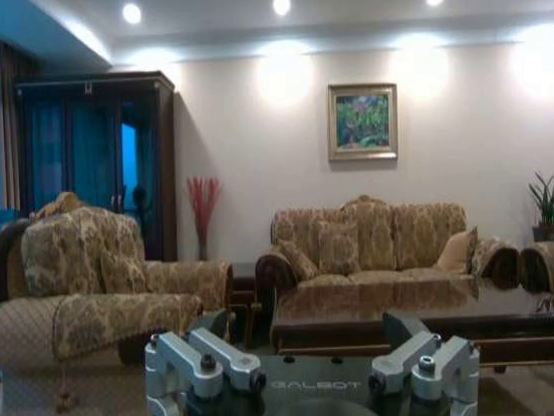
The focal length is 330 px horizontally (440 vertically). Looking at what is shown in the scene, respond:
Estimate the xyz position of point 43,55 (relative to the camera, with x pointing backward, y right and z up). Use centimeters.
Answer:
(-366.5, -256.6, 125.5)

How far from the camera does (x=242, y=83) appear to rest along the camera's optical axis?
3784 millimetres

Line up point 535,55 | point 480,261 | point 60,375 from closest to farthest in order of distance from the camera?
point 60,375
point 480,261
point 535,55

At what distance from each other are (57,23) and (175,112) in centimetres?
121.8

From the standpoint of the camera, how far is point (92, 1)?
10.556 feet

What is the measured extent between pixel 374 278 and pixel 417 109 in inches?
67.19

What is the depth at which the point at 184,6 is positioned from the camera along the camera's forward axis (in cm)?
331.3

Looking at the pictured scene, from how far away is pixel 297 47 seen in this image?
12.287ft

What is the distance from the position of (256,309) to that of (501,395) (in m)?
1.831

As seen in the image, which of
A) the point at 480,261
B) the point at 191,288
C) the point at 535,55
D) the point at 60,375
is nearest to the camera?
the point at 60,375

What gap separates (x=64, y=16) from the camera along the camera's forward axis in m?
3.079

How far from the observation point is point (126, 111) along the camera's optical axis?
346.6cm

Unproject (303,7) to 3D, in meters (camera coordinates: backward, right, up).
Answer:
(-3.378, 0.279, 1.564)

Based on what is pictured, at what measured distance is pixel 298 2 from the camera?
3.305m

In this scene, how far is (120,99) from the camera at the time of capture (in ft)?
11.324

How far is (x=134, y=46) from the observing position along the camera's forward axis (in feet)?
12.662

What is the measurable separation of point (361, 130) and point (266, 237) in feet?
4.688

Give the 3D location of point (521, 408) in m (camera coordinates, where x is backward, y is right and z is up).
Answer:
(-1.852, 1.449, -0.891)

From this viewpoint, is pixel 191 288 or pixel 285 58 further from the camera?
pixel 285 58

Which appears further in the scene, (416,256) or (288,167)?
(288,167)

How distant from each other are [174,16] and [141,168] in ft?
4.115

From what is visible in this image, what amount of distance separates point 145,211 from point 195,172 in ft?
2.103

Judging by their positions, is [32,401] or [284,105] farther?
[284,105]
